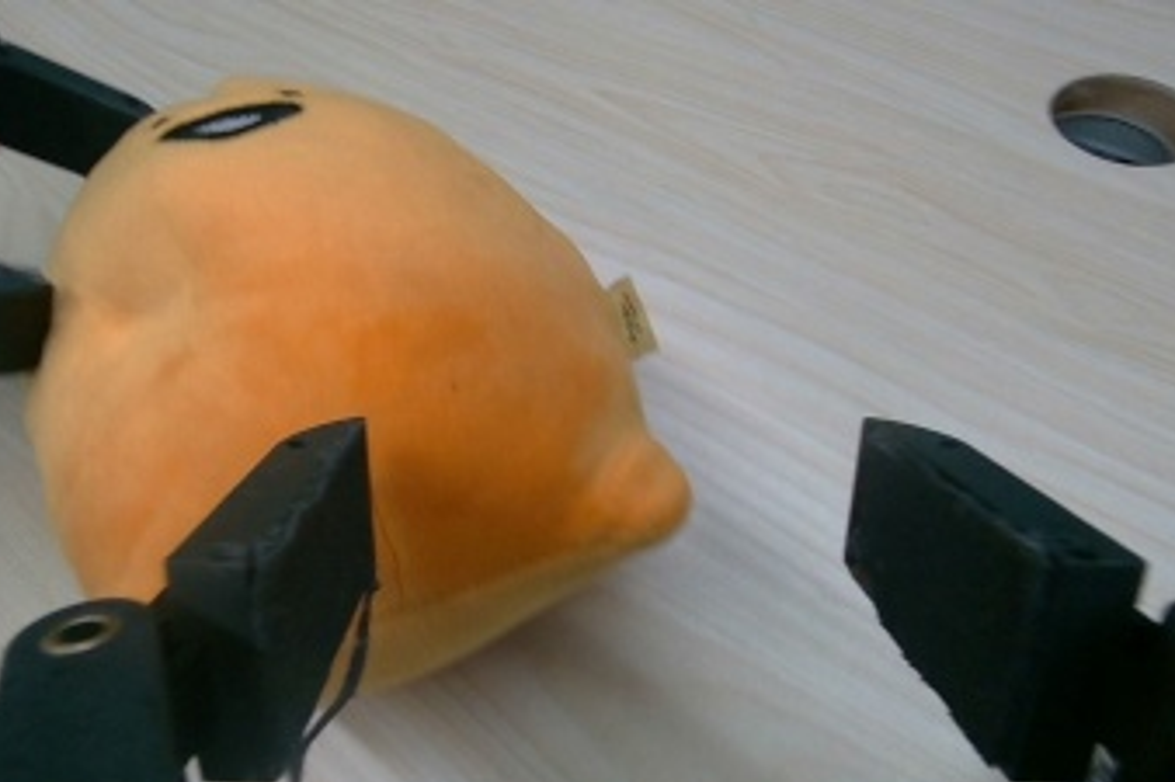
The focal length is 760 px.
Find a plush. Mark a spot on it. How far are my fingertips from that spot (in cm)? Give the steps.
Where the fingertips would meet: pixel (607, 460), depth: about 11.2 cm
Plush: pixel (311, 276), depth: about 12.9 cm
Forward = object depth - fingertip depth = 12.9 - 11.2 = 1.7 cm
Right of the fingertips: about -4.9 cm
Down from the fingertips: about -3.0 cm
Total distance = sqrt(forward^2 + right^2 + down^2) = sqrt(1.7^2 + (-4.9)^2 + (-3.0)^2) = 6.0 cm
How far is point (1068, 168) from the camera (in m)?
0.258
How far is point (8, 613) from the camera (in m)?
0.210
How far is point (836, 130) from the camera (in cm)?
27.8
